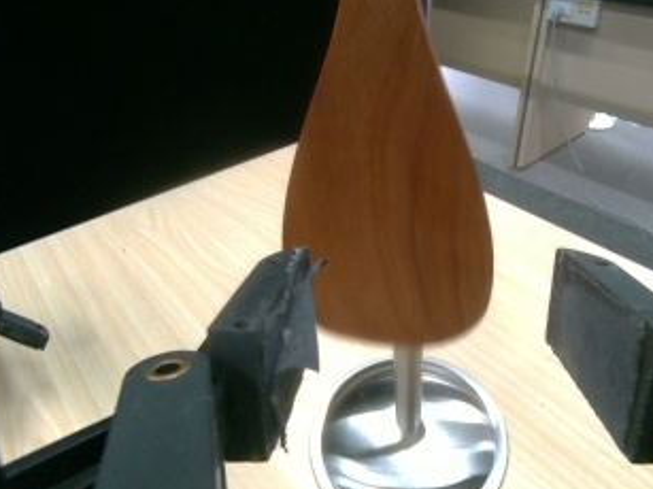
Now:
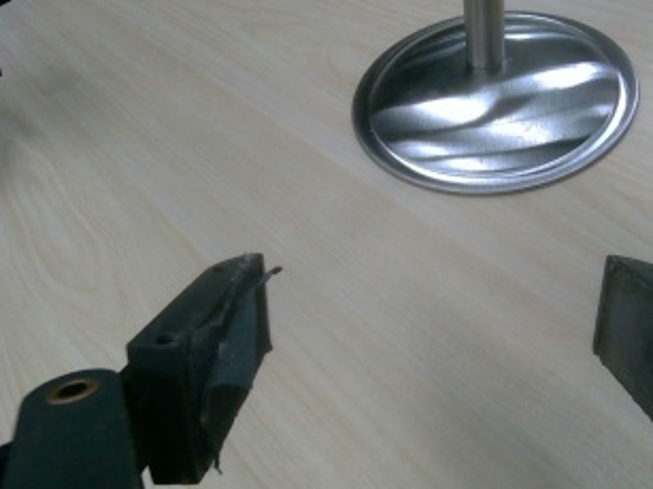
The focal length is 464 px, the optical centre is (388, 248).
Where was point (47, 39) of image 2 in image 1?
[75, 288]
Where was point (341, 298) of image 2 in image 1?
out of view
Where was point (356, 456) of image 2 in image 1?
out of view
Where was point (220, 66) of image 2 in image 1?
hidden
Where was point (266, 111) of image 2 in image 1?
hidden
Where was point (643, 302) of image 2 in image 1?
on the gripper
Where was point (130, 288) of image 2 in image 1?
out of view
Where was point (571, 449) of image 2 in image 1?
out of view
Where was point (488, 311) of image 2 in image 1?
out of view
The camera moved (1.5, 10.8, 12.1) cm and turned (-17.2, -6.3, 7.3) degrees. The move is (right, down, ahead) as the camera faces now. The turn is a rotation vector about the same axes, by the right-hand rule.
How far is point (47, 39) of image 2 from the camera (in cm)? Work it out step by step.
Same point in image 1: (75, 288)
Lens distortion: small
Corrected for the turn = (75, 288) rotated by (17.2, 6.3, -7.3) degrees = (141, 184)
Disparity in y = 184 − 39 = 145 px
Pixels from centre = 184 − 248 = -64 px
Depth = (focal length × move down − pixels from centre × move ahead) ÷ disparity = (464 × 10.8 − (-64) × 12.1) ÷ 145 = (5011.2 − (-774.4)) ÷ 145 = 5785.6 ÷ 145 = 39.9 cm
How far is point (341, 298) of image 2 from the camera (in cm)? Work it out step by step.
Same point in image 1: out of view, so can't triangulate
Estimated depth ≈ 19.4 cm
